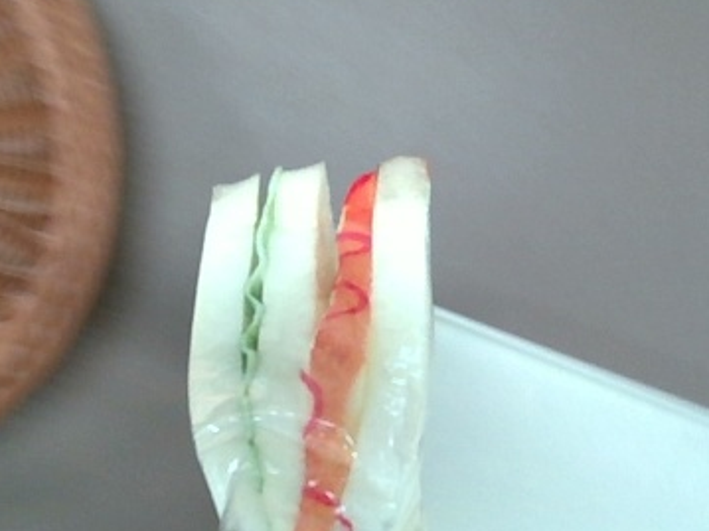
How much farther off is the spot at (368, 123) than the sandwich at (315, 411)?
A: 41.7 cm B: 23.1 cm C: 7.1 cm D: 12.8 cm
B
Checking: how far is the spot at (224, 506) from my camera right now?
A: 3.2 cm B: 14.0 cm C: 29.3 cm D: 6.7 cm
B
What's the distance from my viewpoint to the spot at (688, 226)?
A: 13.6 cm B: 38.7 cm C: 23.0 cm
B
